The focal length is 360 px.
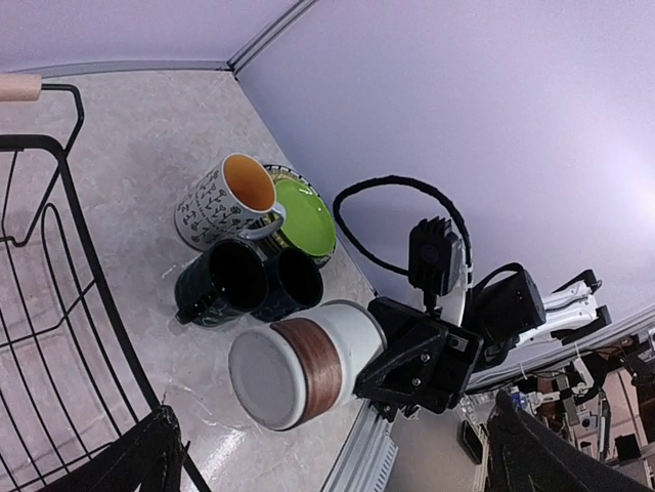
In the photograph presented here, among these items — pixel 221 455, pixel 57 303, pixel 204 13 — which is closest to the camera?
pixel 57 303

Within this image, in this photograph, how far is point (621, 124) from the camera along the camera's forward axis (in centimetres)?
51.7

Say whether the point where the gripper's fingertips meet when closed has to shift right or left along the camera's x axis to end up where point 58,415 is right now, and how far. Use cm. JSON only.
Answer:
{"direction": "left", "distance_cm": 25.2}

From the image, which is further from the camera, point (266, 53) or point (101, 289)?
point (266, 53)

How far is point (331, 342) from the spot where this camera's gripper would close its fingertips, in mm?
112

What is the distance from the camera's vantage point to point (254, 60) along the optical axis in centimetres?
78.4

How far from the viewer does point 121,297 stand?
35.5cm

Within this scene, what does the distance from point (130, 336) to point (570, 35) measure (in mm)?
860

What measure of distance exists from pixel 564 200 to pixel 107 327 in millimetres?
791

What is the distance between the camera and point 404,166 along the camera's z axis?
74.2 centimetres

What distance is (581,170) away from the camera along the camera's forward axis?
588 millimetres

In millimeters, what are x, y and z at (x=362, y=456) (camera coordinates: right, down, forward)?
(58, 352, 538)

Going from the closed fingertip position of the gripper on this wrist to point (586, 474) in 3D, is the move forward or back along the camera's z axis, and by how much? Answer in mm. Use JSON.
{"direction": "back", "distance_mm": 44}

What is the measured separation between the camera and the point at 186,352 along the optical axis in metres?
0.394

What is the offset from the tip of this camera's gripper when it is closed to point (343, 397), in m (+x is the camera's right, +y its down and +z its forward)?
(0.008, 0.041, 0.115)

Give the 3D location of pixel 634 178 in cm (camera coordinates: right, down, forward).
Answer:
(61.8, -13.7, 54.0)

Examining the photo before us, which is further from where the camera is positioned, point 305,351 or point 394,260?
point 394,260

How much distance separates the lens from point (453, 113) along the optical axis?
0.661m

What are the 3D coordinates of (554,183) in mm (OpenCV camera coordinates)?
(453, -126, 623)

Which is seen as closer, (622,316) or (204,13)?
(204,13)

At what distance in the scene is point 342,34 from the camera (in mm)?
685

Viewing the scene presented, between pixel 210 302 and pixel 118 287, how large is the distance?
11.1 centimetres

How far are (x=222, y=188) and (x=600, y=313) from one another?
0.547 metres

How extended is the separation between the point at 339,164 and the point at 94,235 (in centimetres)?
55.6

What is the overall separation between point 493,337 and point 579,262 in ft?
1.656

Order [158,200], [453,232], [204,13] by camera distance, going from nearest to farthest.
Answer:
1. [453,232]
2. [158,200]
3. [204,13]

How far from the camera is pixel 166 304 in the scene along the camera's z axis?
0.400m
